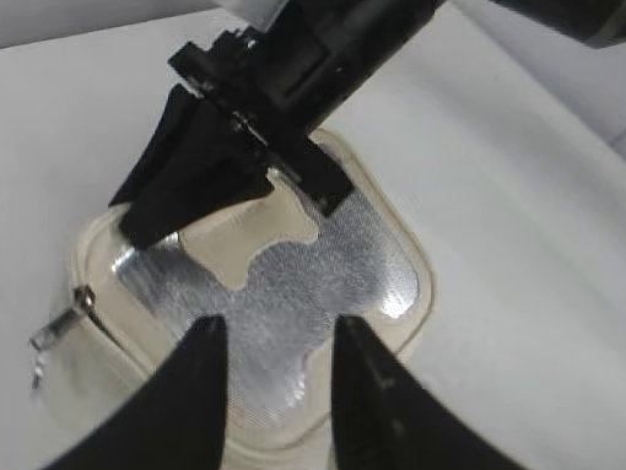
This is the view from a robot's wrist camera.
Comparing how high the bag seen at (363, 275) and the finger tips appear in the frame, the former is higher.
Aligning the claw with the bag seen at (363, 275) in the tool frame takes 0.050 m right and 0.086 m down.
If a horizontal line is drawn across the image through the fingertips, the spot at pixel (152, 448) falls below it.
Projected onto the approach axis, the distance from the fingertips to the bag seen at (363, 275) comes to 0.195 m.
